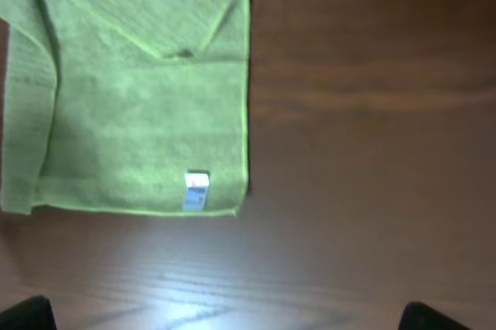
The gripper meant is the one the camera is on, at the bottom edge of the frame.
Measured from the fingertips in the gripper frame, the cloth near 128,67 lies 0.095 m to the left, 0.042 m up and 0.294 m forward.
